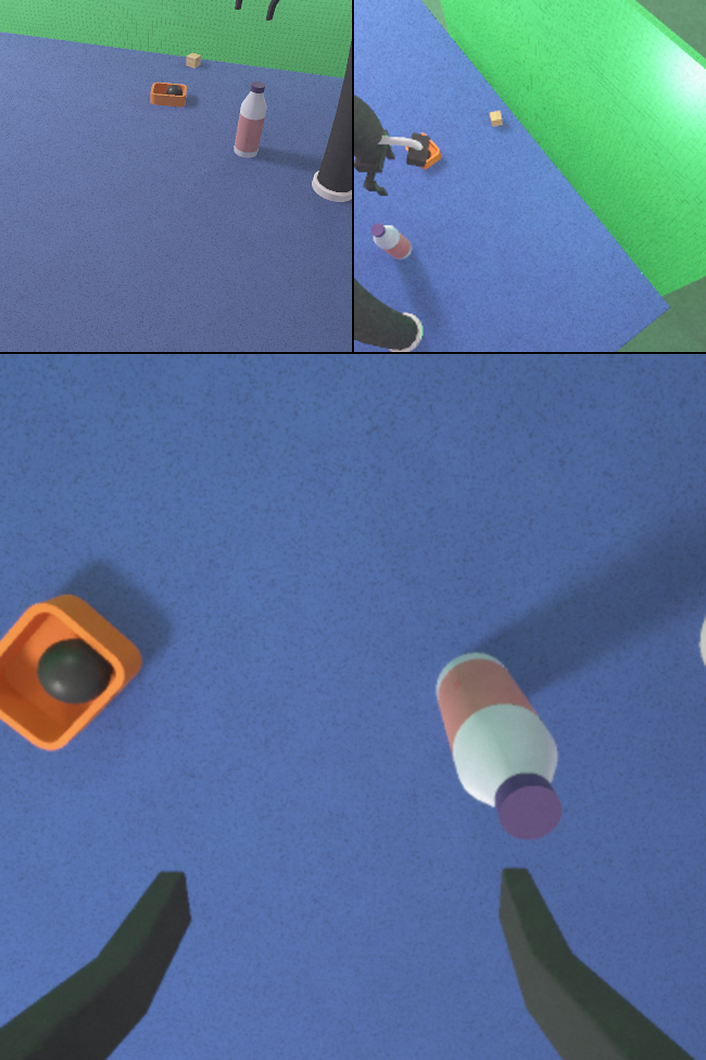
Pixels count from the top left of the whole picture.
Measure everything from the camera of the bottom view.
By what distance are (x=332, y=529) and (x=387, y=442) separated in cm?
6.5

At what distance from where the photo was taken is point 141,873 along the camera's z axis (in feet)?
1.638

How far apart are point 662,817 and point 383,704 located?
25.6cm

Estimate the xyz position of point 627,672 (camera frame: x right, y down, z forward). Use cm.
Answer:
(20.8, -2.6, 41.3)

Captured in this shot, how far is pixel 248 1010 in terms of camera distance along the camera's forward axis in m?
0.557

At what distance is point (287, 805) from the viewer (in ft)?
1.536

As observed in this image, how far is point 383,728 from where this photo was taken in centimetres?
43.9

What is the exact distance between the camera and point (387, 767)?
0.451 meters

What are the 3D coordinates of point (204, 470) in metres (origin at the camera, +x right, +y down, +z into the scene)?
(-0.096, -0.154, 0.375)

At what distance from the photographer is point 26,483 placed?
383 millimetres

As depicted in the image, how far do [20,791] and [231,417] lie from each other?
1.103 ft

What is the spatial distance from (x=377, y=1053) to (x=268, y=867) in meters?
0.252

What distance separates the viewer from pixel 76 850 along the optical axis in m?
0.493

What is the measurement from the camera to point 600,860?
1.563 feet
